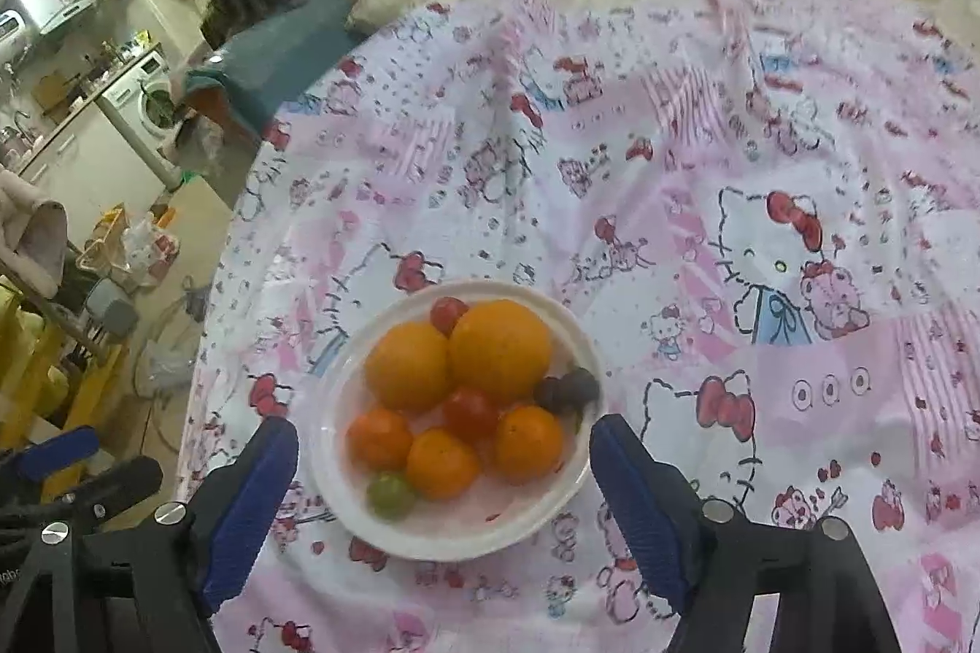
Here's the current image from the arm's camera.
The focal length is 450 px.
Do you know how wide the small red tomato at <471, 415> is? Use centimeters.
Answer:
3.4 cm
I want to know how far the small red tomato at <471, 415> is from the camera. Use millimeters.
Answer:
252 mm
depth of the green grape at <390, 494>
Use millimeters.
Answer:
250 mm
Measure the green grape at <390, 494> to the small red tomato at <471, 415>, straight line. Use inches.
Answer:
2.7 in
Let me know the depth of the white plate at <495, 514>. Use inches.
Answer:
9.5 in
